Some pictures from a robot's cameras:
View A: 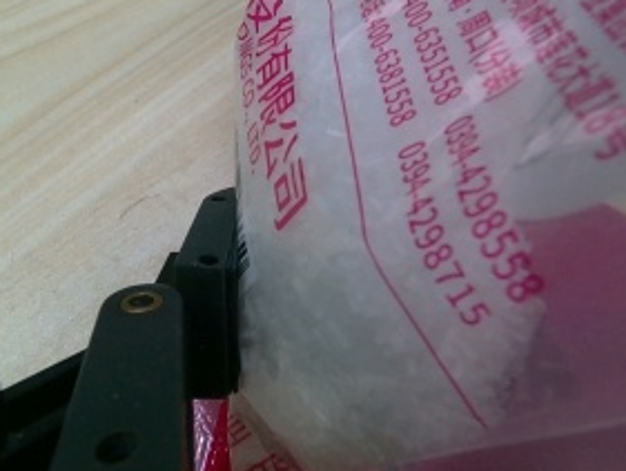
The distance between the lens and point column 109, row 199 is 12.7 cm.
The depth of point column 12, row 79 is 14.3 cm.
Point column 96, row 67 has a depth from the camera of 14.9 cm.
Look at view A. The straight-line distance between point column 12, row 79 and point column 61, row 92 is 1.6 cm.
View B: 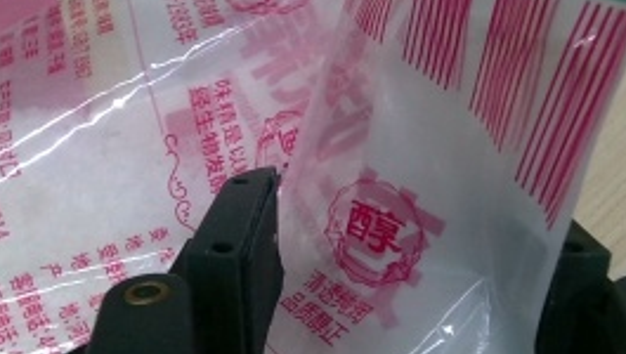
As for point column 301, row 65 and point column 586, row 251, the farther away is point column 301, row 65.
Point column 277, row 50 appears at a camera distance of 14.2 cm.
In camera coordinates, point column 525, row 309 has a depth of 7.4 cm.
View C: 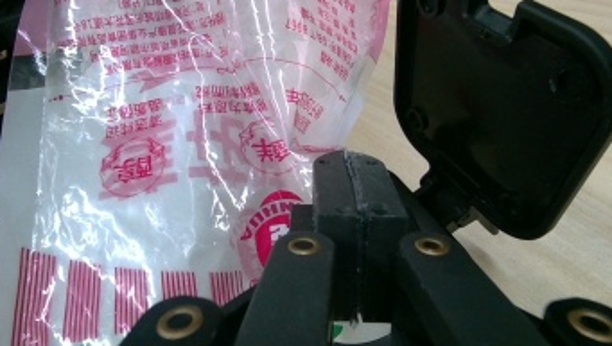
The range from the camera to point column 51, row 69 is 13.9 cm.
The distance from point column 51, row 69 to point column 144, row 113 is 3.7 cm.
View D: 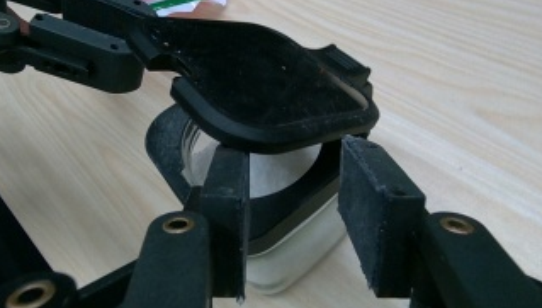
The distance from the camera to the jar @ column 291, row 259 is 16.5 cm.
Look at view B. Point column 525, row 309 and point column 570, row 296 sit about 0.7 cm from each other.
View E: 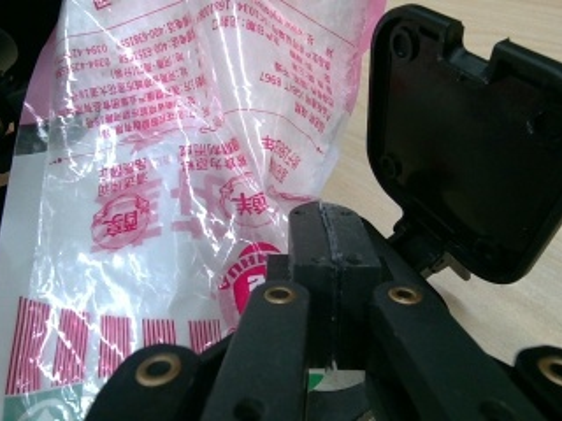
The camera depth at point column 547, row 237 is 9.7 cm.
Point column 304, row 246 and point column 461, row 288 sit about 16.1 cm from each other.
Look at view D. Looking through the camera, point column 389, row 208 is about 7.5 cm away.
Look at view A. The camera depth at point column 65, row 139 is 13.4 cm.
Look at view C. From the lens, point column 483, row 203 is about 13.3 cm away.
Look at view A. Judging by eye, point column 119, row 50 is 15.4 cm from the camera.
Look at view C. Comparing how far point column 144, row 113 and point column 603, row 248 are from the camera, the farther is point column 603, row 248.
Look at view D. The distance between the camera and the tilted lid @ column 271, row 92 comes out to 11.4 cm.
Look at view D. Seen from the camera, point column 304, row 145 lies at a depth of 11.6 cm.
